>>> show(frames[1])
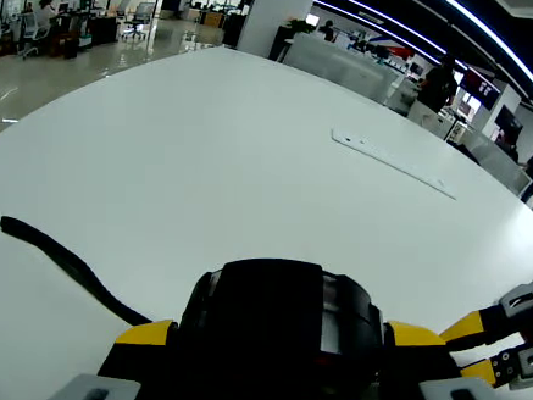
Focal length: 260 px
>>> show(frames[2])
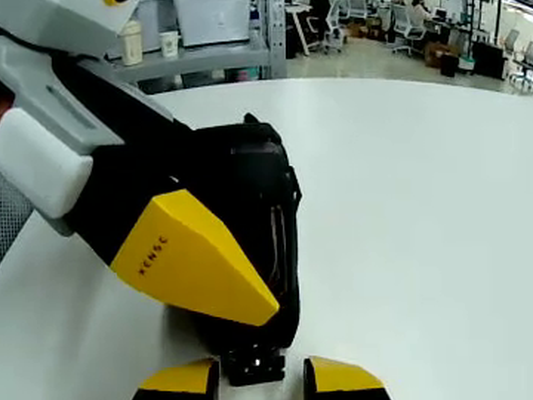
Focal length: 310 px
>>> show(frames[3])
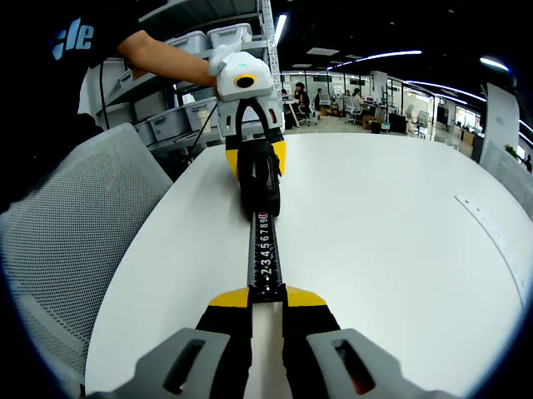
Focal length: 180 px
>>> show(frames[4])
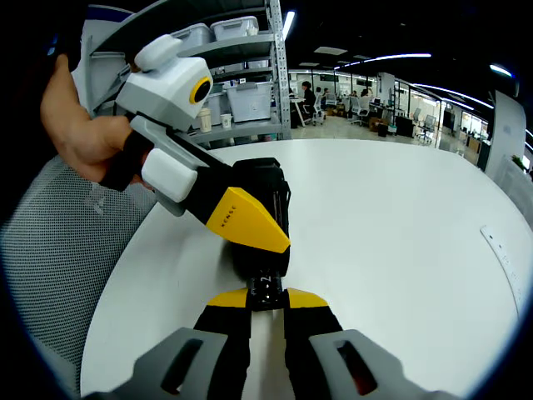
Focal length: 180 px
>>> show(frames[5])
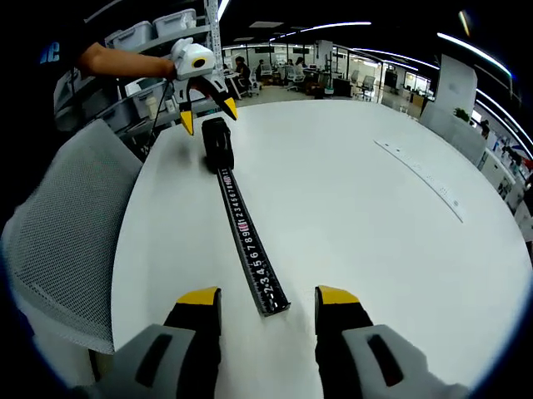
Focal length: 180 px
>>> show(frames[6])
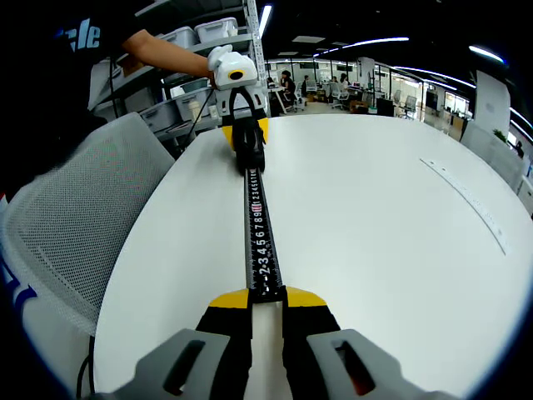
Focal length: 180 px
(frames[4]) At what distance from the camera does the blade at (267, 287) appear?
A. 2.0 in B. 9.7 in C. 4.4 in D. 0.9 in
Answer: C
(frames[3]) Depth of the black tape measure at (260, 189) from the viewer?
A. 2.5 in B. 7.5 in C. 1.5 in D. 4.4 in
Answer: B
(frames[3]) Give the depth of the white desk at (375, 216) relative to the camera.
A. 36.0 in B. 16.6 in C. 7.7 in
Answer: C
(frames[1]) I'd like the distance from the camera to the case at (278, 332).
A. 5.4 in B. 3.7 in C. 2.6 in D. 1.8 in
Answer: C
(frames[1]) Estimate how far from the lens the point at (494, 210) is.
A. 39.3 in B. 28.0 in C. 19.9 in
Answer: C
